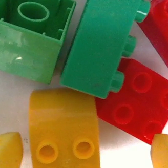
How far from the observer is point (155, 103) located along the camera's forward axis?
0.093 m

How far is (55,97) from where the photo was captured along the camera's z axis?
0.319 ft

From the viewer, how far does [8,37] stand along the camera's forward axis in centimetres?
7.5

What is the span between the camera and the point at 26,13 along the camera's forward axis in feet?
0.280

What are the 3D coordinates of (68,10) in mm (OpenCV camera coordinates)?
(-7, -33, 87)

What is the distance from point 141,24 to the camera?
10.0 cm

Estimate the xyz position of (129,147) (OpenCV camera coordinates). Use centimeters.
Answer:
(2.6, 3.6, 11.8)

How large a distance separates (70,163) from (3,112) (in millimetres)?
44

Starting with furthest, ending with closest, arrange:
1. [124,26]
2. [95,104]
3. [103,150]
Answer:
[103,150], [95,104], [124,26]

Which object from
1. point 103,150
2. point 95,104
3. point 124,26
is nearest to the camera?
point 124,26

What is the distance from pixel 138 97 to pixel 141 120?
0.011 m

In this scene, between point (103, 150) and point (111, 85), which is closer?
point (111, 85)

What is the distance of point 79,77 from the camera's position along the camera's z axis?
0.077 meters

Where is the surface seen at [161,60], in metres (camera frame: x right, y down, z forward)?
(0.043, -0.013, 0.112)

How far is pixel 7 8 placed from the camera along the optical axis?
0.087 metres

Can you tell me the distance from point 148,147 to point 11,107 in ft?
0.265

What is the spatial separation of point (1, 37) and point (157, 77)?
0.070 metres

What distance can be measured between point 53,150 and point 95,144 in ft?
0.062

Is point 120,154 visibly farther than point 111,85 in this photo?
Yes

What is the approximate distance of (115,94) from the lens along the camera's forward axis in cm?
9.3

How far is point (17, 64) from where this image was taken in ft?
0.280
